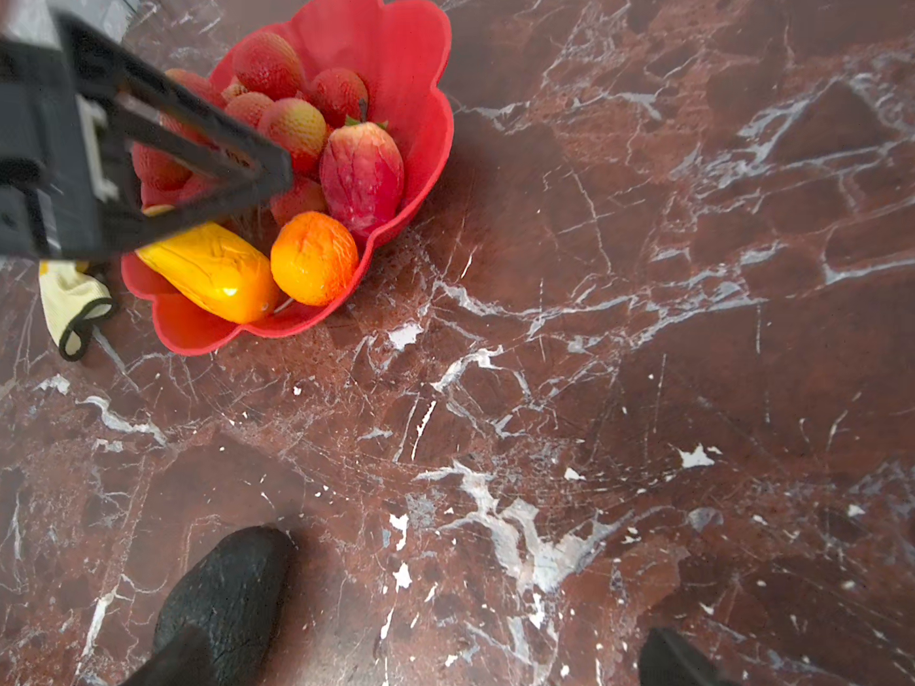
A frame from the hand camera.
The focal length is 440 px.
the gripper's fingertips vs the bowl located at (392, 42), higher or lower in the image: lower
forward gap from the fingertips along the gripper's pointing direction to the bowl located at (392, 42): 11.3 in
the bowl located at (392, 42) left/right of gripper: left
